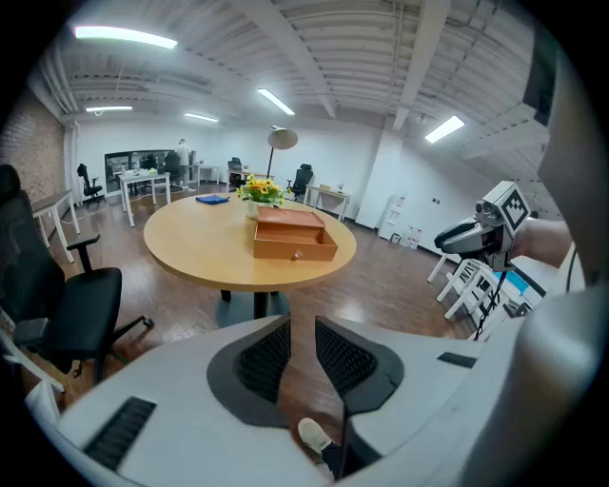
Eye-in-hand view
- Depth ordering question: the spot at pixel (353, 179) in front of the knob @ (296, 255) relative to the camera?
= no
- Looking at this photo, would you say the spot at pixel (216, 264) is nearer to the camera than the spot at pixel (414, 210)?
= yes
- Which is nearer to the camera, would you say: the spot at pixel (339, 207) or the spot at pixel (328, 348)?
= spot at pixel (328, 348)
